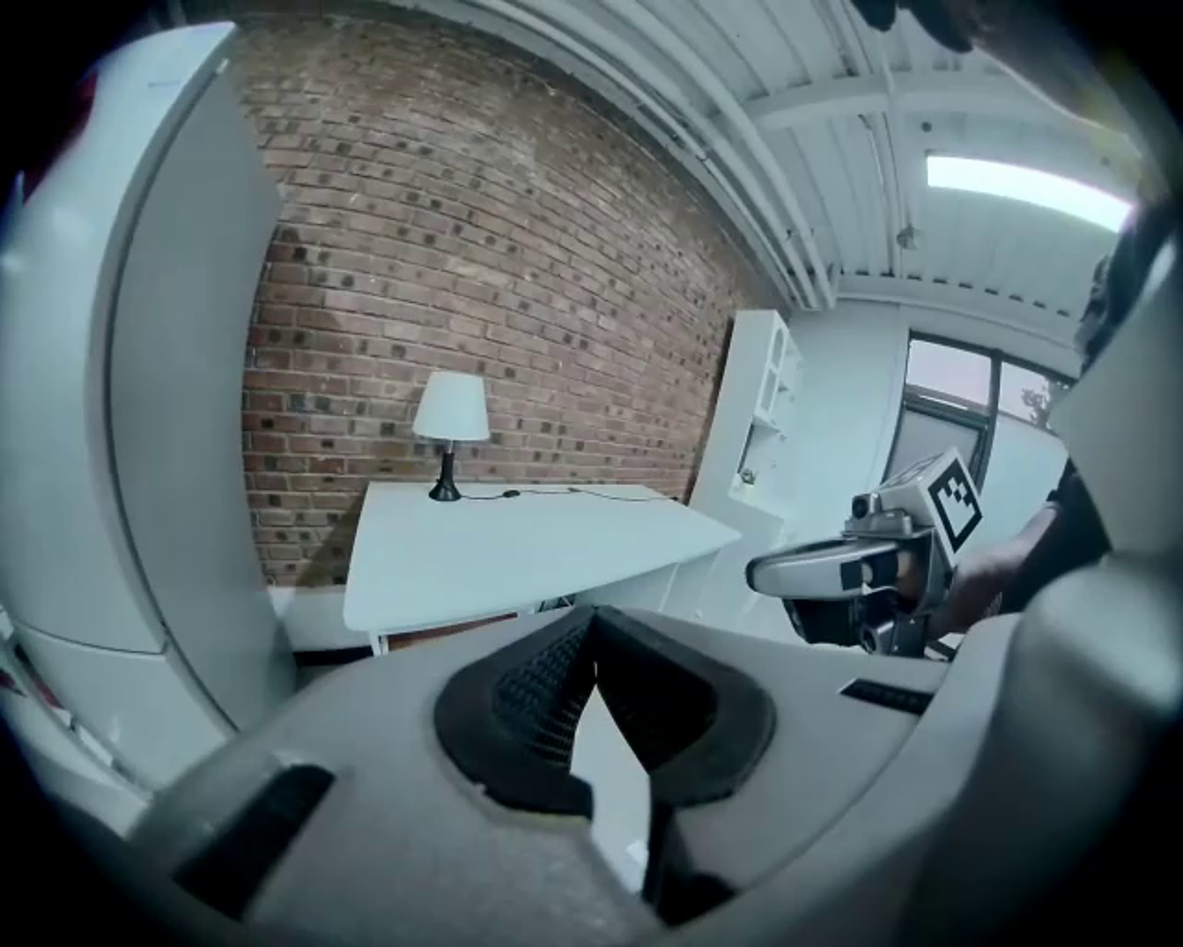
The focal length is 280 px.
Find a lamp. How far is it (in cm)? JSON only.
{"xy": [453, 413], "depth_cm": 68.2}
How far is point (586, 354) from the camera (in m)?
1.117
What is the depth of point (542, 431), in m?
1.101
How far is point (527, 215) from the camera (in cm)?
78.1
